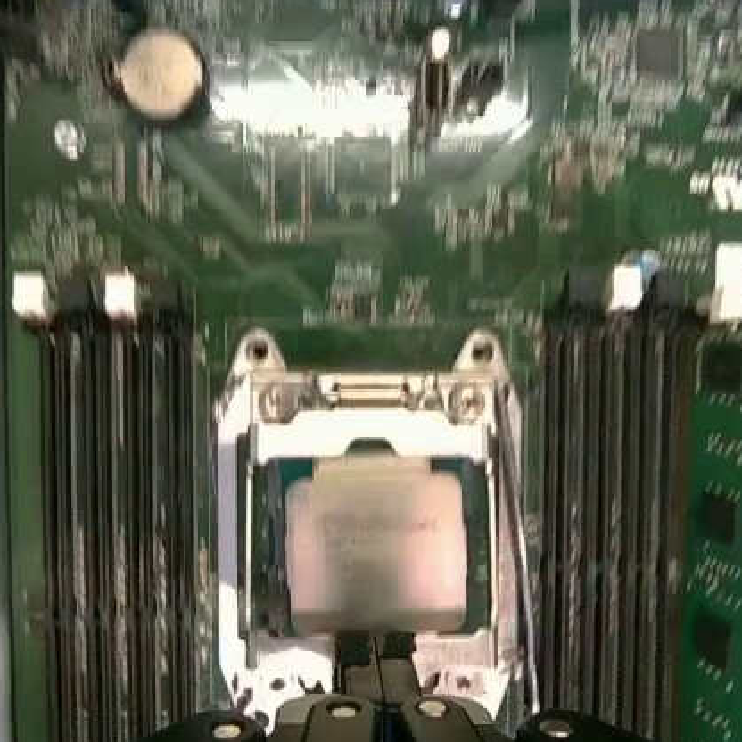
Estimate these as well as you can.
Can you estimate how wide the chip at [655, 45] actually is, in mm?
11mm
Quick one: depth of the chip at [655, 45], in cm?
18cm
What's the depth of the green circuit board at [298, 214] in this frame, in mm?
175mm
